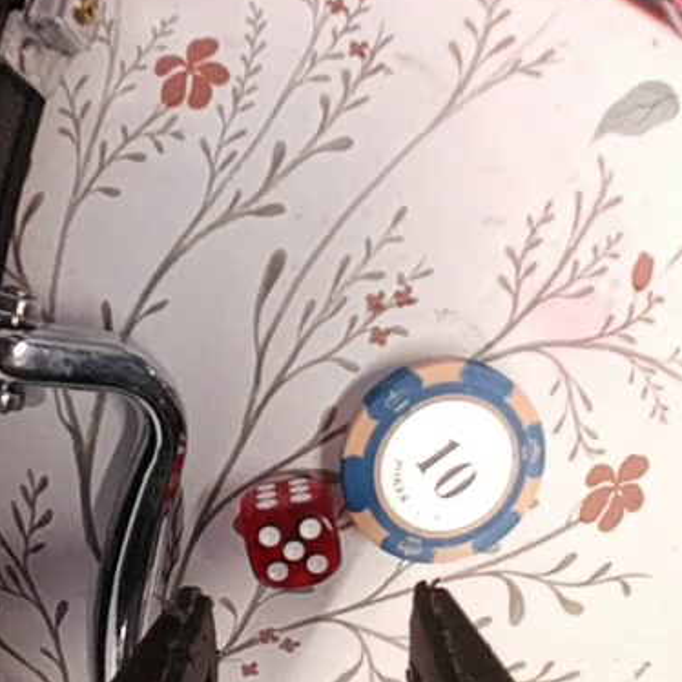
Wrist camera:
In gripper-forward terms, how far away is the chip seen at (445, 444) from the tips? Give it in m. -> about 0.026 metres
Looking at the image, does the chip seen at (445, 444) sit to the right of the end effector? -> yes
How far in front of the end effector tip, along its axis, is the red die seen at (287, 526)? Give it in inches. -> about 0.5 inches
